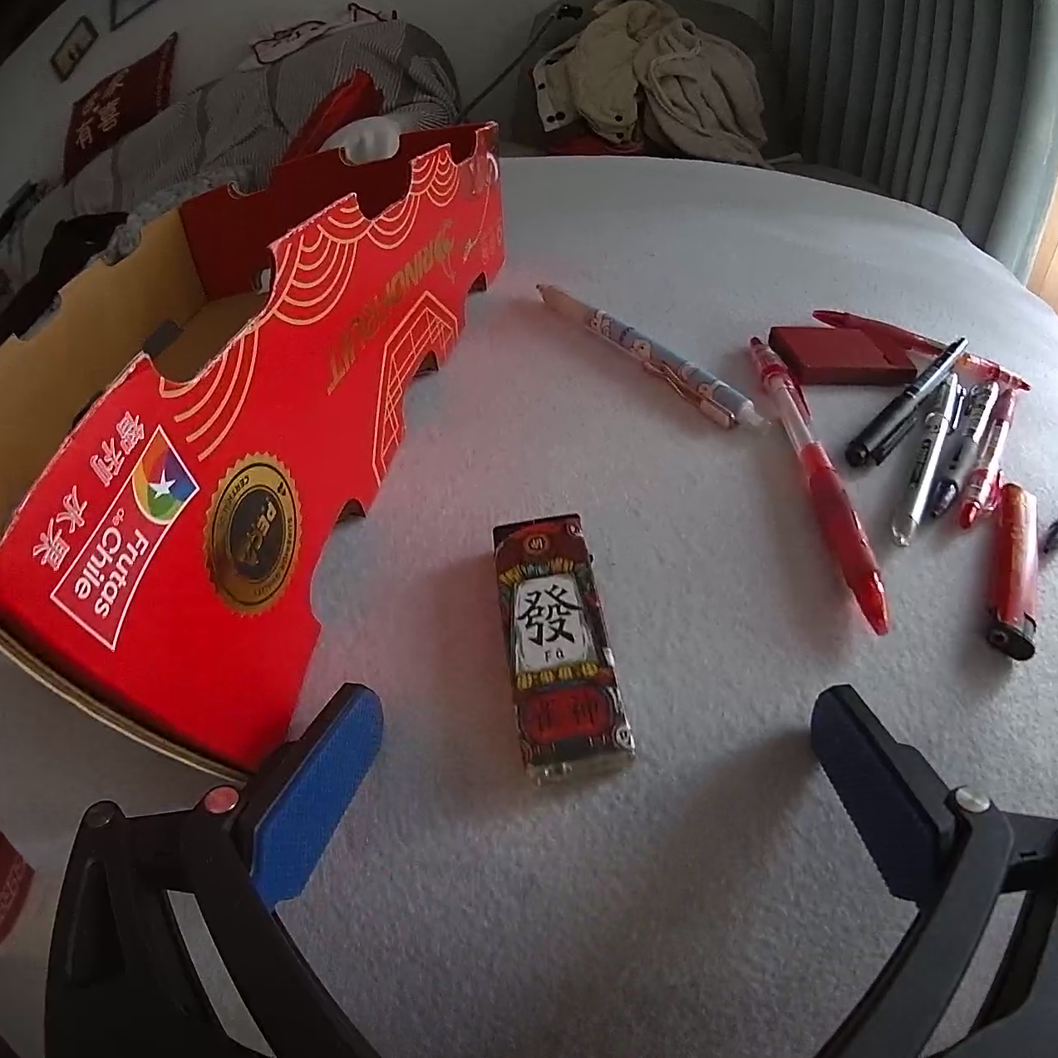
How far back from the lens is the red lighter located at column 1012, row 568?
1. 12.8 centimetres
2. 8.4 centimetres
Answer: 1.
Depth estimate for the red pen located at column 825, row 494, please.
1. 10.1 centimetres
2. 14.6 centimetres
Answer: 2.
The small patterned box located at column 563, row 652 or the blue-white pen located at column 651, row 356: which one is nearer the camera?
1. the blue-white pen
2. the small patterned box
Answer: 2.
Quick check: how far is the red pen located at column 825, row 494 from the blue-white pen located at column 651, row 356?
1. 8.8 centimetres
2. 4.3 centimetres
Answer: 1.
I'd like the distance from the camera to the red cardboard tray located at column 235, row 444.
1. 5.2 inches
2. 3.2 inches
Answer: 2.
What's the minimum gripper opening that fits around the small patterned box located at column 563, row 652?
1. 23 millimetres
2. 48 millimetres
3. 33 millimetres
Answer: 1.
